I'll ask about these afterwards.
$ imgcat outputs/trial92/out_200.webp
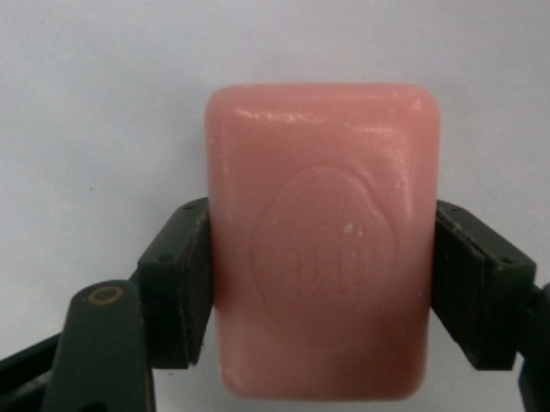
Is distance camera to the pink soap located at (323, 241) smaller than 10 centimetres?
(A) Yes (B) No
(A)
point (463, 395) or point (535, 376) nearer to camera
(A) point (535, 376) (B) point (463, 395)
(A)
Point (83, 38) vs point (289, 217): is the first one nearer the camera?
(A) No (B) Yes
(A)
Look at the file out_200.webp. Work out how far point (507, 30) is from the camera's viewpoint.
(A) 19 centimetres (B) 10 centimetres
(B)
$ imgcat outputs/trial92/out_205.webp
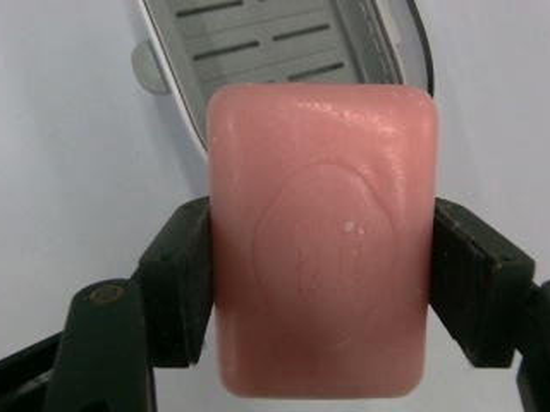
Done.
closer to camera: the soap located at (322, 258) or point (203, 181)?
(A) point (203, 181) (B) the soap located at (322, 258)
(B)
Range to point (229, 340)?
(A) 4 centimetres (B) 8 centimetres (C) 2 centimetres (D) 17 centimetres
(B)
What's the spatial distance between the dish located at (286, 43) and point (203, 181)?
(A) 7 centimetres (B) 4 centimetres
(A)
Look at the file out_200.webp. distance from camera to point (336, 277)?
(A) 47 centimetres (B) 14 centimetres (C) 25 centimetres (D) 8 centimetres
(D)
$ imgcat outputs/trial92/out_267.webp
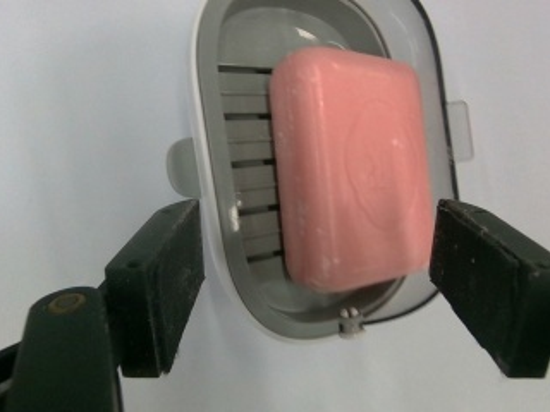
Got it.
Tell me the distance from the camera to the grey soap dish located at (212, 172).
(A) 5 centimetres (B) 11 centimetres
(B)
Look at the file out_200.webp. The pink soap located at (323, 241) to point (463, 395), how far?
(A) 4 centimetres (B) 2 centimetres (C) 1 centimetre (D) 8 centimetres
(D)
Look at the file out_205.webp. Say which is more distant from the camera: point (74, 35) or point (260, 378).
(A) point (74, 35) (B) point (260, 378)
(A)
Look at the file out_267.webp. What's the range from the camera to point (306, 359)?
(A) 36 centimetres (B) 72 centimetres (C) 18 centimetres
(C)
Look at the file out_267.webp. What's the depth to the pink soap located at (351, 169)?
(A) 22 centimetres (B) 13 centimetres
(B)
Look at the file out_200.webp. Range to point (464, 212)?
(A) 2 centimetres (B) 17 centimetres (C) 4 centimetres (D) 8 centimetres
(D)
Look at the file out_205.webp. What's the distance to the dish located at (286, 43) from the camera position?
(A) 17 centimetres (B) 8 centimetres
(A)
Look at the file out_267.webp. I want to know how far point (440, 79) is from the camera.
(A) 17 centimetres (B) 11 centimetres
(A)
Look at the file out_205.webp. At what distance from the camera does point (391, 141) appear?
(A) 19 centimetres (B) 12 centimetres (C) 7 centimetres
(C)
